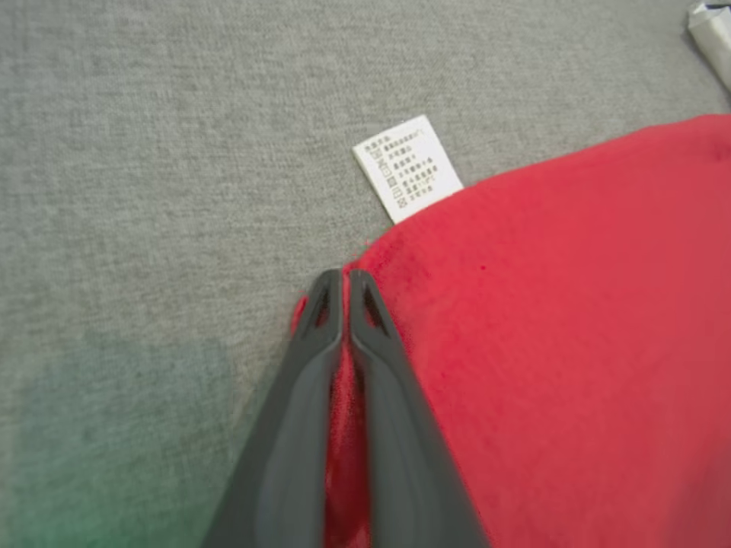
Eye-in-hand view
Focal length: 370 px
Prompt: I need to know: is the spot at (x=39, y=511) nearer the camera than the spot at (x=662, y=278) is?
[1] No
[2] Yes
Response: [2] Yes

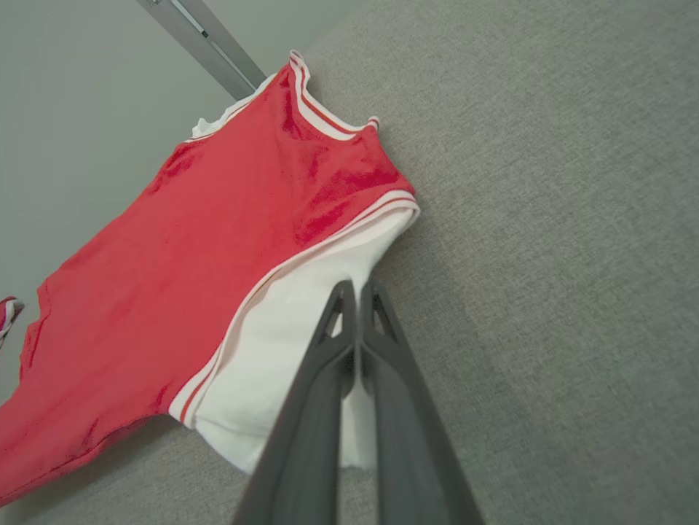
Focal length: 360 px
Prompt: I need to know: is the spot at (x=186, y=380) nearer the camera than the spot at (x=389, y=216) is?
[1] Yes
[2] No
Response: [2] No

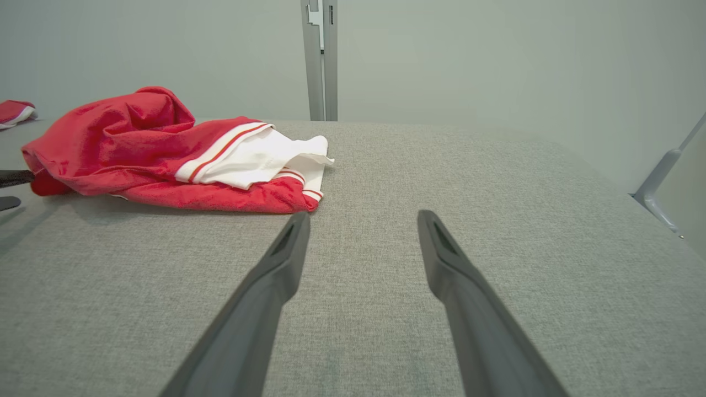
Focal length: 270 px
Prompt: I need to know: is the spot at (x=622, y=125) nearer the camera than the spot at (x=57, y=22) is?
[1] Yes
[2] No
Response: [2] No

